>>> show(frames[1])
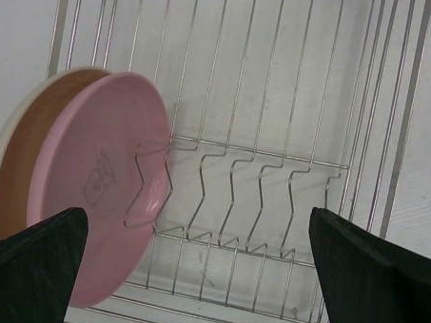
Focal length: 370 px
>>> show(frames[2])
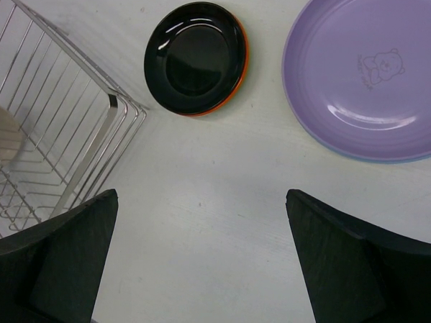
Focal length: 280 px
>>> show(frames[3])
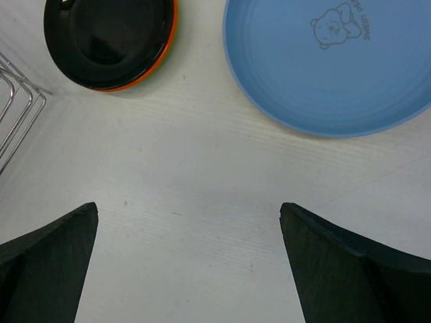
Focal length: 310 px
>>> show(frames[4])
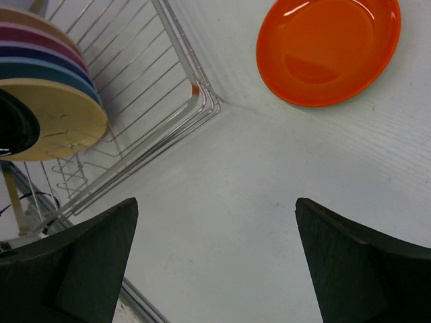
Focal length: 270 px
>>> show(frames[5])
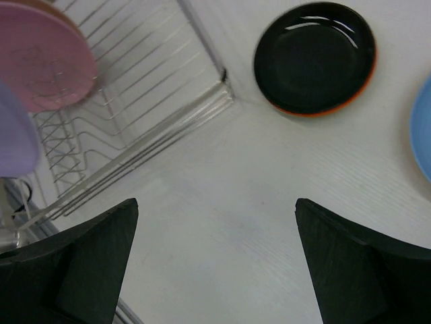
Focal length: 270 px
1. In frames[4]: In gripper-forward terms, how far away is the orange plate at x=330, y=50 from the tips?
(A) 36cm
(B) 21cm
B
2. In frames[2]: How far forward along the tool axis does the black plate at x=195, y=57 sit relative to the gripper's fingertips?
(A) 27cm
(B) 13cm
A
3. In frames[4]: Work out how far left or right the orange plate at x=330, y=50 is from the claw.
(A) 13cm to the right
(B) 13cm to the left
A
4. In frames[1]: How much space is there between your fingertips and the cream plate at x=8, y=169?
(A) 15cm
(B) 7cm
A
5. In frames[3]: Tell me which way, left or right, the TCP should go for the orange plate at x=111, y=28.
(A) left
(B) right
A
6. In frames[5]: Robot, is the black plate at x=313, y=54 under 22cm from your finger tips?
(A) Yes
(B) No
B
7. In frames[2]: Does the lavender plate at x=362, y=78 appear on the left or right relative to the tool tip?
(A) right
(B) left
A
